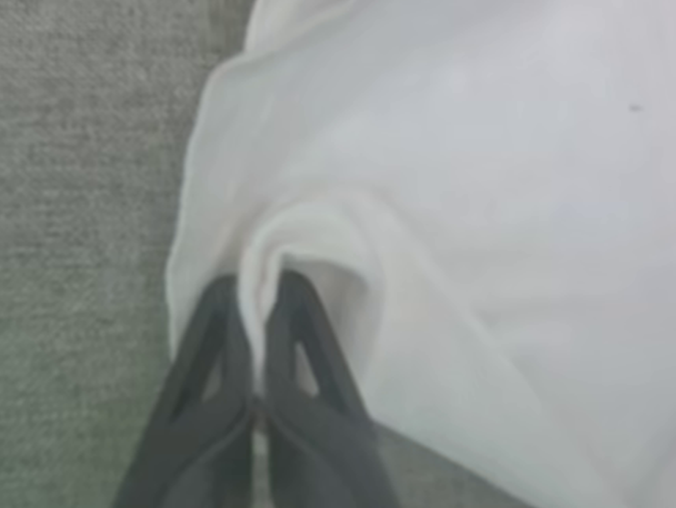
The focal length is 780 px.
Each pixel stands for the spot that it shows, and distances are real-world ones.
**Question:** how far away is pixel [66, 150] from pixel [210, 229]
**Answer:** 0.02 metres

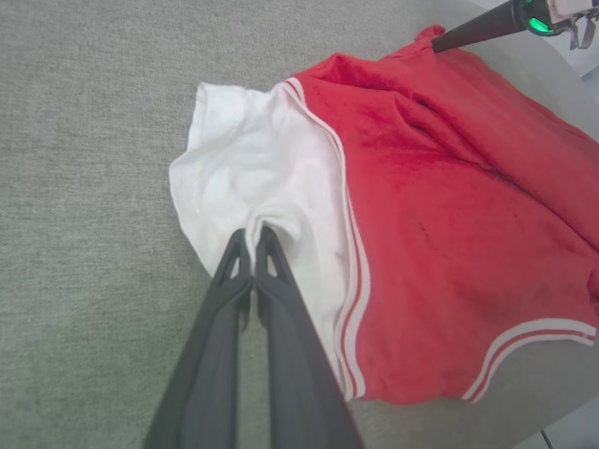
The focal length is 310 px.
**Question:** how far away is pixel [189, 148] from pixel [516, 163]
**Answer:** 0.24 metres

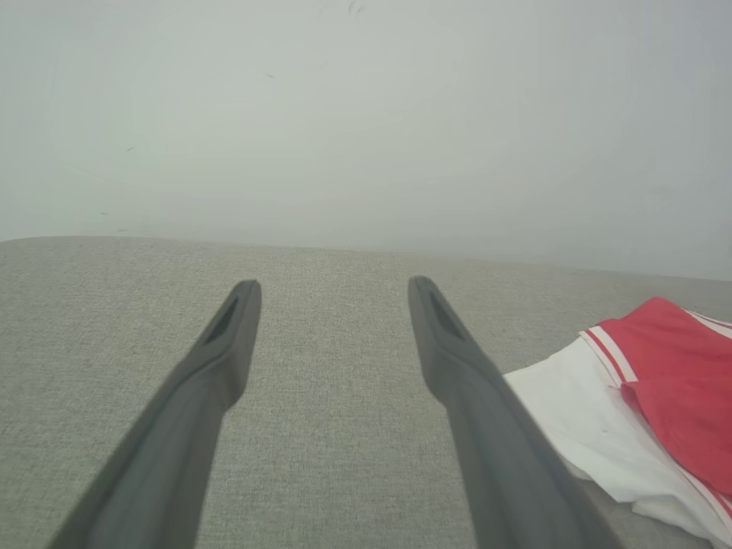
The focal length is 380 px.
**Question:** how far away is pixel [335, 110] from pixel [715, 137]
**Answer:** 0.61 metres

